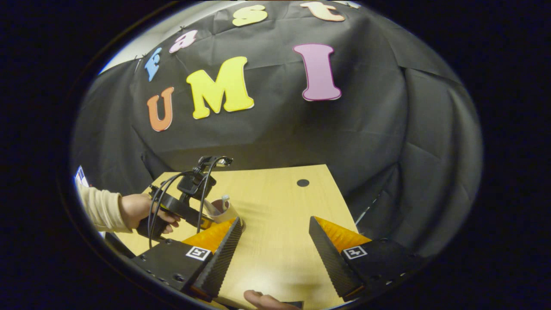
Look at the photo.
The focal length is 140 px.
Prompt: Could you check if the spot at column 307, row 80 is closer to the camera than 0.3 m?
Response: nope

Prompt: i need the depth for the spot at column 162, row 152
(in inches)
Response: 28.7

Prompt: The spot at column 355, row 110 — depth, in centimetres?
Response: 53.3

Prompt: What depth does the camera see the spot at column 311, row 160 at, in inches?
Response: 27.4

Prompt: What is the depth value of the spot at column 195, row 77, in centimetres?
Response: 50.6

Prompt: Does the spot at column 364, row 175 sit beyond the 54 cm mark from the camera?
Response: yep

